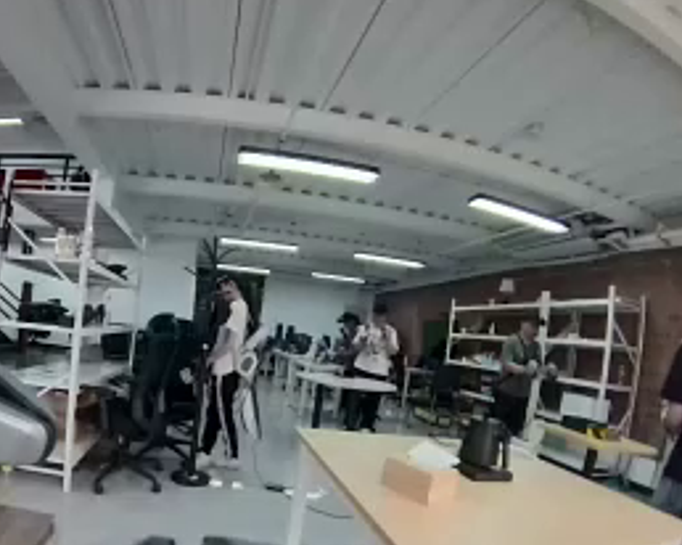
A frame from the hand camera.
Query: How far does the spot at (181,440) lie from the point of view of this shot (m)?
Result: 2.80
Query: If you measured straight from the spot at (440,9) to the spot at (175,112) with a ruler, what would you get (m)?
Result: 1.91
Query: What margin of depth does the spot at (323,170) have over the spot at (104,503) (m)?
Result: 1.71
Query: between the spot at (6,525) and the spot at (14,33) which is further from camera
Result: spot at (14,33)
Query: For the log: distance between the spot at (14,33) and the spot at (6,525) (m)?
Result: 2.65
